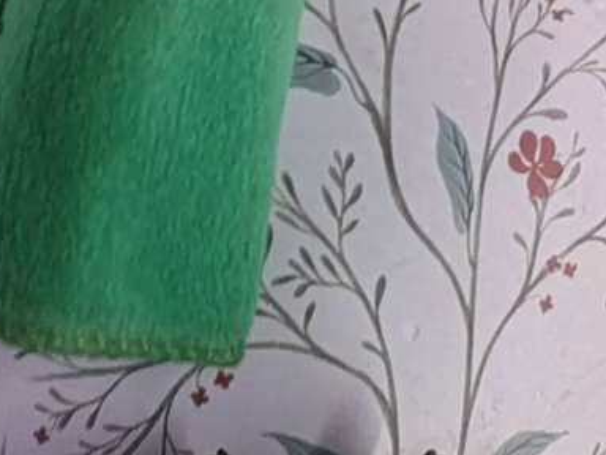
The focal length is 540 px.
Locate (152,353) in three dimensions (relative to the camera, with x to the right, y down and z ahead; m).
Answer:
(-0.024, 0.020, 0.082)

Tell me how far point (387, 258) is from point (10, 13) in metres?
0.088

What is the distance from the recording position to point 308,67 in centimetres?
11.8

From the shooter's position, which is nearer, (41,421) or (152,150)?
(152,150)

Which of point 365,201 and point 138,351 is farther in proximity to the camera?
point 365,201

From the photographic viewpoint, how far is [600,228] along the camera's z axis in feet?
0.397

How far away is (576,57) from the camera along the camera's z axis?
12.4 centimetres

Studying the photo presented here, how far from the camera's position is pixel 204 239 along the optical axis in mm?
81

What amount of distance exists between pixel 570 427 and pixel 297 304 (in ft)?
0.247

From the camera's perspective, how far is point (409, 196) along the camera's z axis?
0.118m

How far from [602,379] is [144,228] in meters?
0.113

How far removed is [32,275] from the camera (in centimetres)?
7.1

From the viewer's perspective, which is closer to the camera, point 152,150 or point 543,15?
point 152,150

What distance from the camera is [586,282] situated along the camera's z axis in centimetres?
12.0

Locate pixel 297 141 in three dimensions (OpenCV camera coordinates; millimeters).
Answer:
(-1, -19, 117)

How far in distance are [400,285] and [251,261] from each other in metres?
0.043

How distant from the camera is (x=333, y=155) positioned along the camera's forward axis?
0.117 meters

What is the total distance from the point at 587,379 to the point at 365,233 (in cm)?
6.8

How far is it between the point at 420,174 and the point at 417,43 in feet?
0.105

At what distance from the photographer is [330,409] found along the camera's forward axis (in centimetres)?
11.3

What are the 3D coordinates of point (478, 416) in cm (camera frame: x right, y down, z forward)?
(4.0, 4.4, 11.5)
